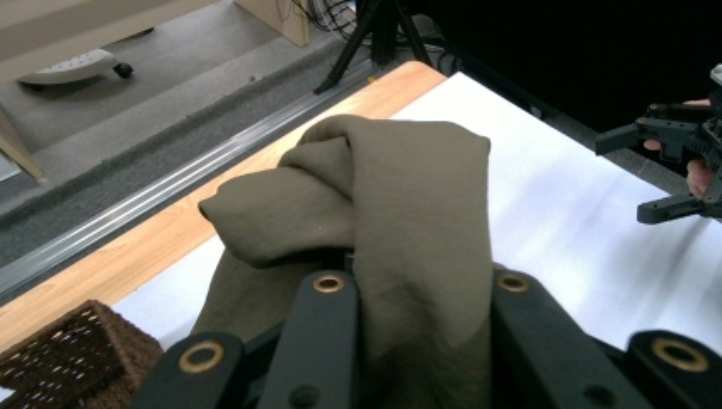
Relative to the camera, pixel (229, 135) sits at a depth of 1.384m.
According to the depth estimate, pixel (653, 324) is 0.410m from the camera.
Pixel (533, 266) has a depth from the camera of 0.448m.
